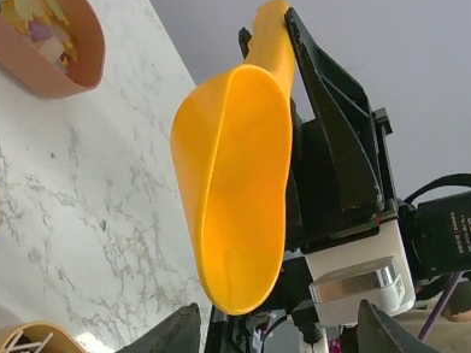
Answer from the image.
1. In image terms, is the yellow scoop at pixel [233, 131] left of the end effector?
Yes.
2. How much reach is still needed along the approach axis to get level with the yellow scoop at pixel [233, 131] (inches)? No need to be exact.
The yellow scoop at pixel [233, 131]: 3 in.
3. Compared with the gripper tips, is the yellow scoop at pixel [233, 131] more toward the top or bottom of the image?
The yellow scoop at pixel [233, 131] is closer to the top edge than the gripper tips.
